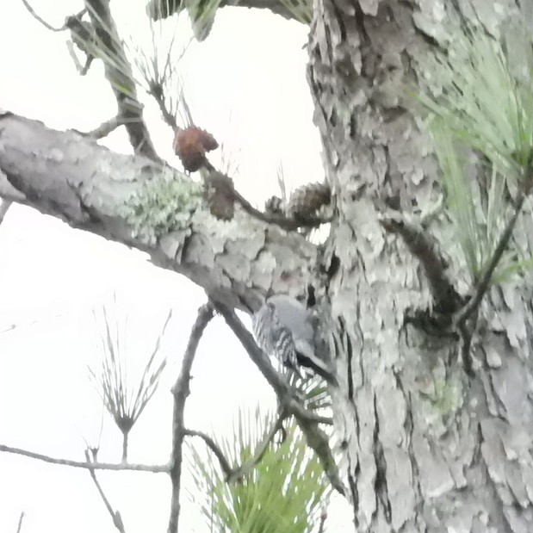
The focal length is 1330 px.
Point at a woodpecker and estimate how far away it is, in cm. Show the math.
Position in the image: (293, 336)
Edges: (262, 304), (337, 383)
Size in pixels = √((337 − 262)² + (383 − 304)²) = 109 px
Real size ≈ 15.2 cm
Distance from the camera = focal length × real size / size in pixels = 1330 × 15.2 / 109 = 185.5 cm
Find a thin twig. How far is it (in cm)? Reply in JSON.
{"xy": [176, 503], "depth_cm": 214.4}
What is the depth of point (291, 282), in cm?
187.7
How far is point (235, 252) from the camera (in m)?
1.92
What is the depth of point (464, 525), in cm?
170.6
